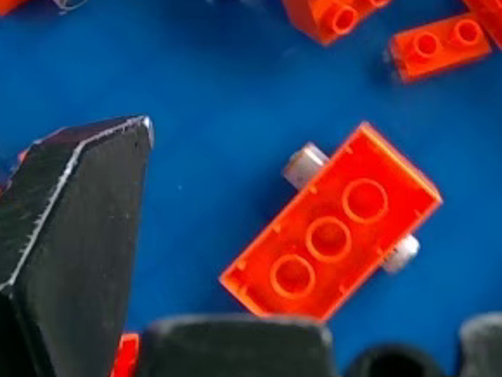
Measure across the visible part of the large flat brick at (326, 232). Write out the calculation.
Real size ≈ 2.9 cm
Edges: (291, 200), (370, 273)
Apparent size = sqrt((370 - 291)^2 + (273 - 200)^2) = 108 px
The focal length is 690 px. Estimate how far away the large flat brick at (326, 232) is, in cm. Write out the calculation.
Distance from the camera = focal length * real size / apparent size = 690 * 2.9 / 108 = 18.5 cm
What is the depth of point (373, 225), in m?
0.187
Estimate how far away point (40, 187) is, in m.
0.070
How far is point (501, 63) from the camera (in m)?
0.219
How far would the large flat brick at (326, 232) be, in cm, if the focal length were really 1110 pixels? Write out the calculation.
Distance from the camera = focal length * real size / apparent size = 1110 * 2.9 / 108 = 29.8 cm
